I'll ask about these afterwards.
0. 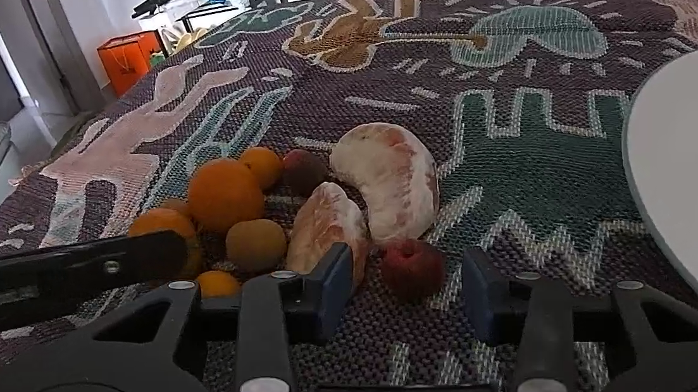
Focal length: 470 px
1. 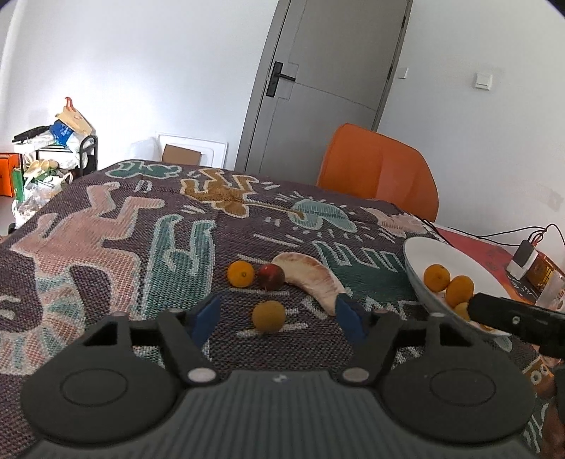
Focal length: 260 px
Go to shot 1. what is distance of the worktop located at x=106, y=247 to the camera about 0.219 metres
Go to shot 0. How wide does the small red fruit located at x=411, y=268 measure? about 0.025 metres
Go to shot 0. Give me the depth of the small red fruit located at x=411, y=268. about 0.175 metres
